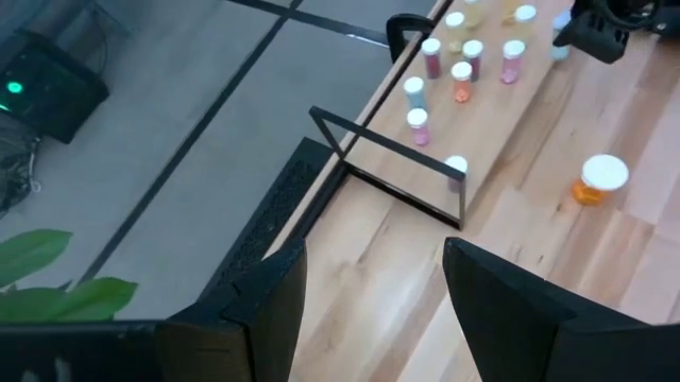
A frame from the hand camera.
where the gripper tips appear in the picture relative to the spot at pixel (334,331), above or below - above
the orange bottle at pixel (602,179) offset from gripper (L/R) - 29.4 centimetres right
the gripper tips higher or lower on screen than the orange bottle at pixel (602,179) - lower
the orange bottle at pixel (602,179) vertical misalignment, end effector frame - 6.5 centimetres down
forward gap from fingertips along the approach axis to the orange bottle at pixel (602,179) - 28.8 centimetres
